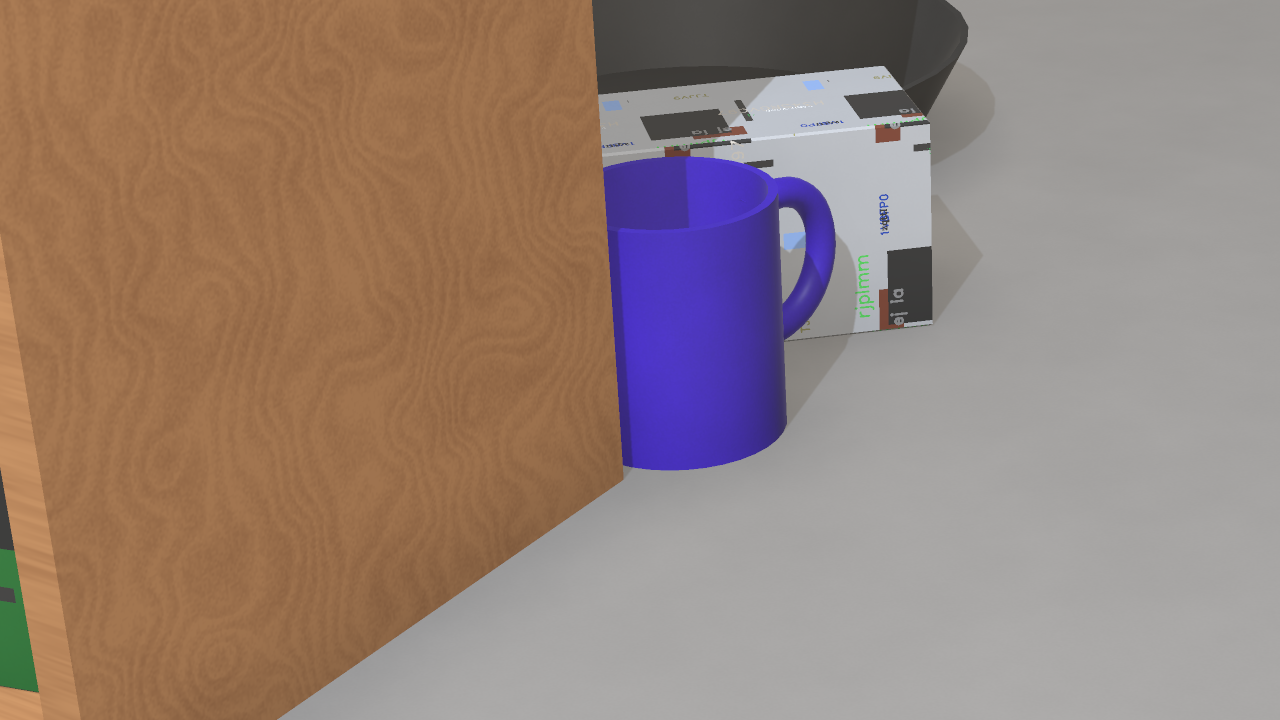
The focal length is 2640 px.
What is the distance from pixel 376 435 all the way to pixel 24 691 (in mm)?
113

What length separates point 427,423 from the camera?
721 mm

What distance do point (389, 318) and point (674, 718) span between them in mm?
129

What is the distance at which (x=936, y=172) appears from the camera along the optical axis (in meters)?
1.043

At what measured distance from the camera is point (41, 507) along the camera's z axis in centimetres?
60.8

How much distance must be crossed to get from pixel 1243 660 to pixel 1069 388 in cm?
17.6

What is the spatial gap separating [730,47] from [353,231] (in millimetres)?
517

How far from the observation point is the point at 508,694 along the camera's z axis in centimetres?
69.6

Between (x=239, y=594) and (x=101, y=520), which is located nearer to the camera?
(x=101, y=520)

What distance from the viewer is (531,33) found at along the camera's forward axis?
72.7 centimetres

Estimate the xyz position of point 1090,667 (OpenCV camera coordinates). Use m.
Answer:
(0.118, 0.081, 0.692)

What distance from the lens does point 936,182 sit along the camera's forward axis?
103.3cm

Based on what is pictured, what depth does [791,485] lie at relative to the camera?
79.9 cm

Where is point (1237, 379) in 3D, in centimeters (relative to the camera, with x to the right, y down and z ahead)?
(19.2, 0.6, 85.0)

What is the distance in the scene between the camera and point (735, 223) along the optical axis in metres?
0.787

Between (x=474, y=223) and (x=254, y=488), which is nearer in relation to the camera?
(x=254, y=488)

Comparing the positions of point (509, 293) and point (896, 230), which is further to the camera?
point (896, 230)
